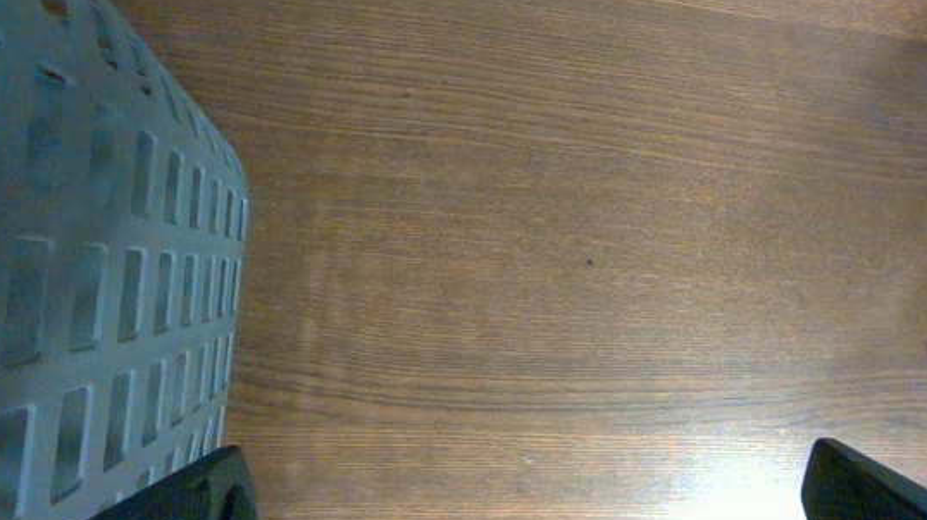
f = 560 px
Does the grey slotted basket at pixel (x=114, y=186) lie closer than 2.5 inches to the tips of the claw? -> No
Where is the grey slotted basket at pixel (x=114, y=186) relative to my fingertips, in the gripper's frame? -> 4.4 inches left, then 1.1 inches up, then 2.9 inches forward
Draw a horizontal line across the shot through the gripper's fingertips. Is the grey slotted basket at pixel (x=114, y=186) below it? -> No
